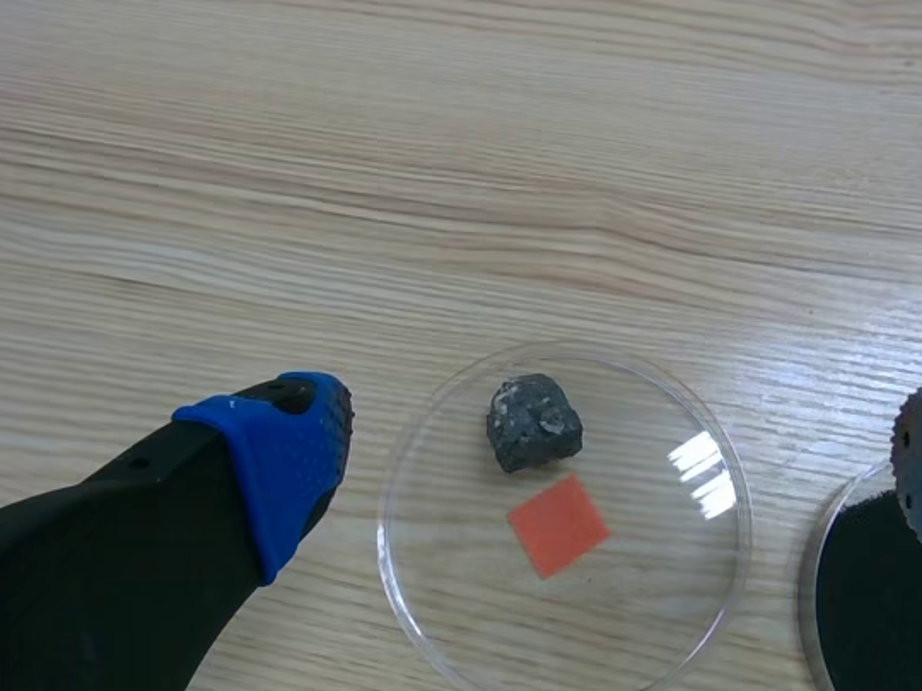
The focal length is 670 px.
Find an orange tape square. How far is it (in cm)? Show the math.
Pixel: (555, 528)
Opposite edges: (523, 549), (593, 503)
Size in the image = √((593 - 523)² + (549 - 503)²) = 84 px
Actual size ≈ 2.1 cm
Distance = focal length × actual size / size in the image = 670 × 2.1 / 84 = 16.8 cm
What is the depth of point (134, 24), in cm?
22.5
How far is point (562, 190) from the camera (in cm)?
20.2
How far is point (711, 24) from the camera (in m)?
0.220
